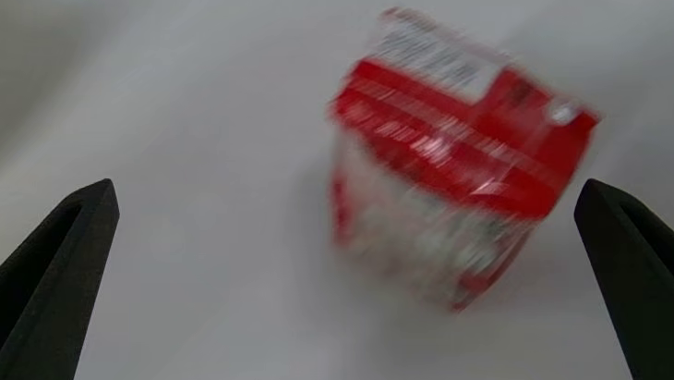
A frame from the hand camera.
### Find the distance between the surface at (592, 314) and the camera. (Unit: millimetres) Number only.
300

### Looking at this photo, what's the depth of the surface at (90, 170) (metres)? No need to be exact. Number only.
0.28

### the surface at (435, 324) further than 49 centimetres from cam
No.

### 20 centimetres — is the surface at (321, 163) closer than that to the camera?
No.

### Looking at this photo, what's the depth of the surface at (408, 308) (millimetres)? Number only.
285

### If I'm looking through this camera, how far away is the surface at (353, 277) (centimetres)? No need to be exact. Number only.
29

